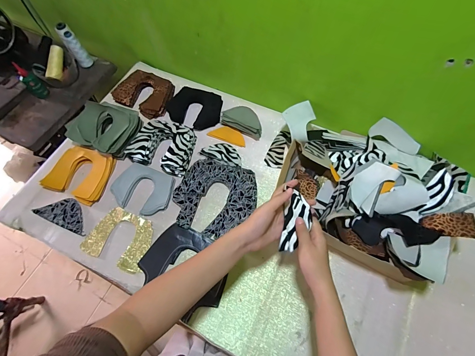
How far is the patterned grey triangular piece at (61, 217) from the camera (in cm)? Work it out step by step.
Endpoints: (31, 210), (83, 234)
Real size ≈ 14.3 cm
Size in the image = √((83 − 31)² + (234 − 210)²) = 57 px
Focal length ≈ 250 px
Depth = focal length × real size ÷ size in the image = 250 × 14.3 ÷ 57 = 62.7 cm
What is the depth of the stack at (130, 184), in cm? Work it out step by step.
Endpoints: (113, 182), (168, 204)
Real size ≈ 15.3 cm
Size in the image = √((168 − 113)² + (204 − 182)²) = 59 px
Depth = focal length × real size ÷ size in the image = 250 × 15.3 ÷ 59 = 64.8 cm
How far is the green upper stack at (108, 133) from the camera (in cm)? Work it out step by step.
Endpoints: (72, 119), (131, 140)
Real size ≈ 17.6 cm
Size in the image = √((131 − 72)² + (140 − 119)²) = 63 px
Depth = focal length × real size ÷ size in the image = 250 × 17.6 ÷ 63 = 69.8 cm
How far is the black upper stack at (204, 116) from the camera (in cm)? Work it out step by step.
Endpoints: (166, 106), (220, 118)
Real size ≈ 16.6 cm
Size in the image = √((220 − 166)² + (118 − 106)²) = 55 px
Depth = focal length × real size ÷ size in the image = 250 × 16.6 ÷ 55 = 75.5 cm
